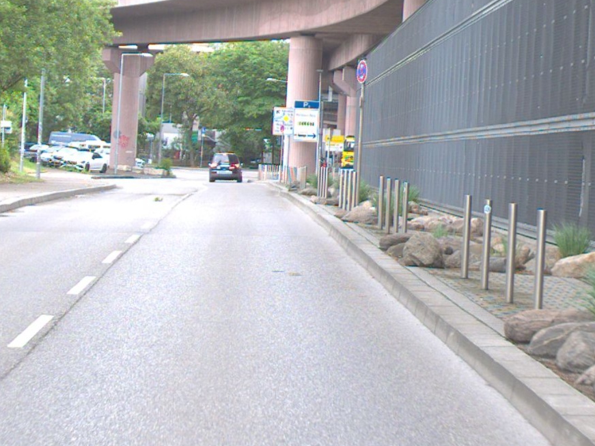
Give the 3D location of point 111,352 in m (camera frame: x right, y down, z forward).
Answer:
(-1.38, 0.95, 17.30)

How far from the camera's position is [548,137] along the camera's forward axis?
4148 cm

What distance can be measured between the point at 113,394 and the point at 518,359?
2.90m

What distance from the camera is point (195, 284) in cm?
2588

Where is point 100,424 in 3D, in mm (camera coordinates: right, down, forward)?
(-1086, 1104, 12922)

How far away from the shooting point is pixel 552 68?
136ft

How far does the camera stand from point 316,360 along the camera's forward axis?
17.1 m

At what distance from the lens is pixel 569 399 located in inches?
517

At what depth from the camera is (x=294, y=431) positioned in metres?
12.8

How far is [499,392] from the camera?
15071 mm

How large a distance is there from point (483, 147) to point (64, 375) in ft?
130

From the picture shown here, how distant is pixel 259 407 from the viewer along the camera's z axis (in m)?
13.9

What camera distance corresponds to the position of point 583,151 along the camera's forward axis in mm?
36700

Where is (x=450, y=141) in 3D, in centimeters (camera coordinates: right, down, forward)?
(423, -225, 6462)
